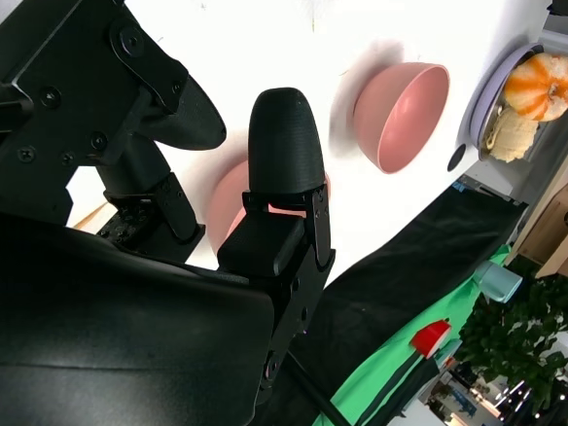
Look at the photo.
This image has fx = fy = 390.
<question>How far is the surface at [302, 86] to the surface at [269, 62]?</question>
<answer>Looks like 49 millimetres.</answer>
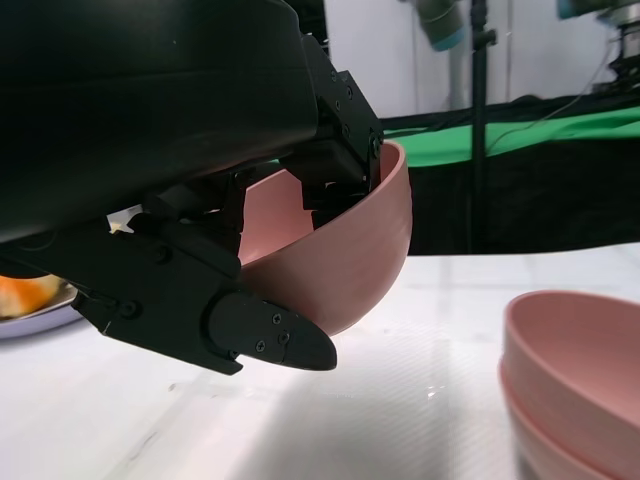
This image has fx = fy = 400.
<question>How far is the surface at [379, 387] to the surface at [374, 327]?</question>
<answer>Looks like 78 millimetres.</answer>
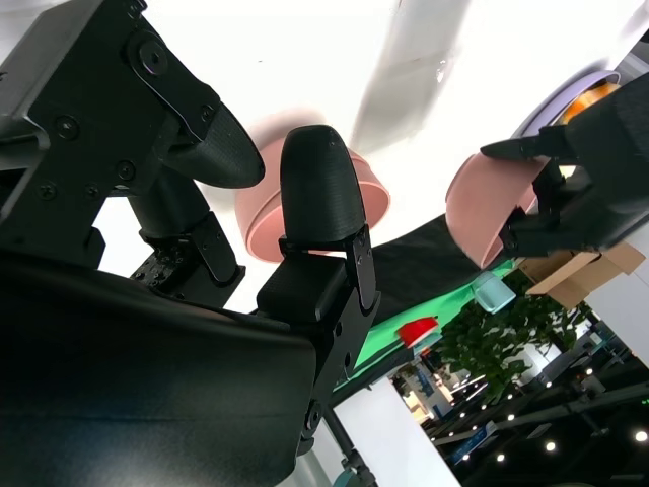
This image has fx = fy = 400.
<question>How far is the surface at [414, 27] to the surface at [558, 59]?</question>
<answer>Looks like 321 millimetres.</answer>
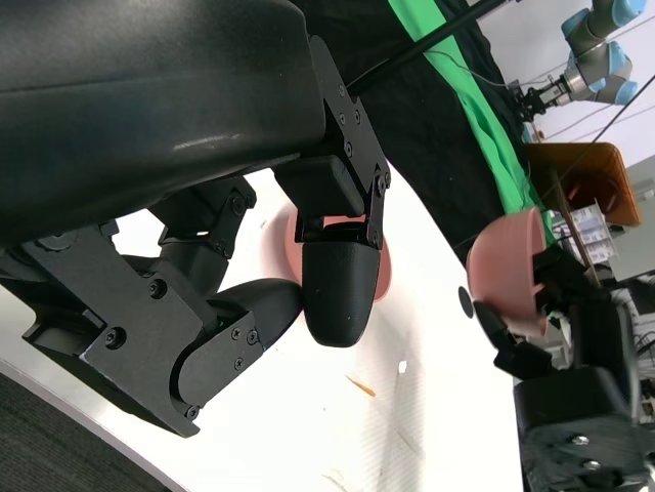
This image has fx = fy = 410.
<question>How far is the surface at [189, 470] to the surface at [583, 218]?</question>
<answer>Looks like 1057 millimetres.</answer>
